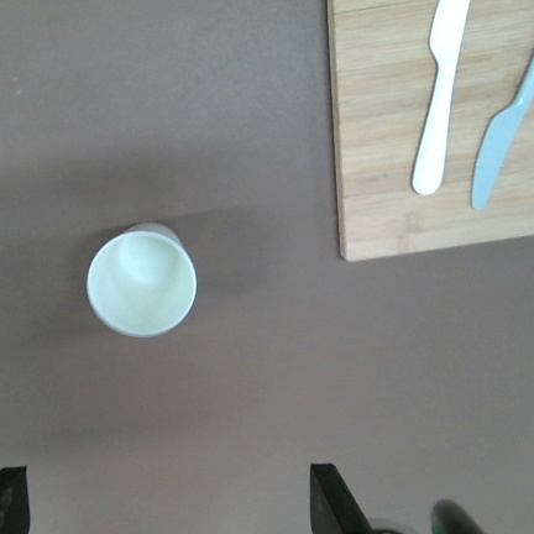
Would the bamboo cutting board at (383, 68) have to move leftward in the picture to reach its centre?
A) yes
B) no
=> A
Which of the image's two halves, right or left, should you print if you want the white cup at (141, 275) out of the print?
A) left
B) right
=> B
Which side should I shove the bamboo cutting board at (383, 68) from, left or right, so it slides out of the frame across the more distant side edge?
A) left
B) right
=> B
